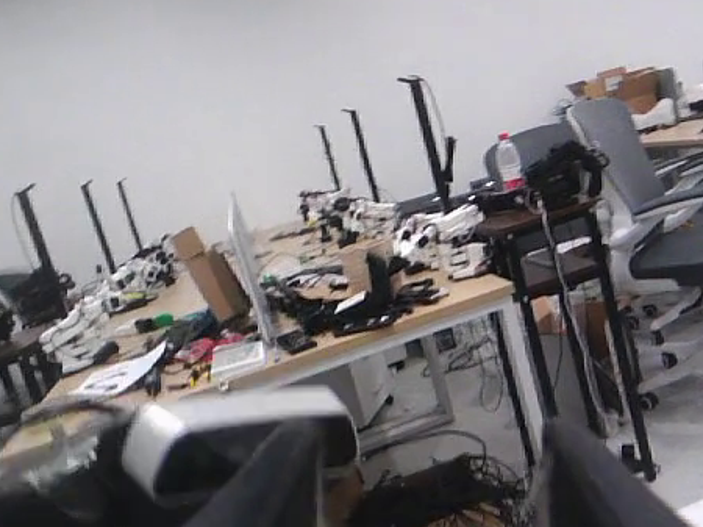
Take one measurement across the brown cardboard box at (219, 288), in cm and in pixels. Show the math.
True span ≈ 20.3 cm
Endpoints: (201, 254), (235, 317)
Span in the image = √((235 - 201)² + (317 - 254)²) = 72 px
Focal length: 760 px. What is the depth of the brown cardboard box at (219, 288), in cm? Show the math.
Distance from the camera = focal length · true span / span in the image = 760 · 20.3 / 72 = 214.3 cm
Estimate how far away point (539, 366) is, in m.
2.25
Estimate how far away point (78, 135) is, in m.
4.37
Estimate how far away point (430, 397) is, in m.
3.29
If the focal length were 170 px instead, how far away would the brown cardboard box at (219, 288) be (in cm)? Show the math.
Distance from the camera = focal length · true span / span in the image = 170 · 20.3 / 72 = 47.9 cm
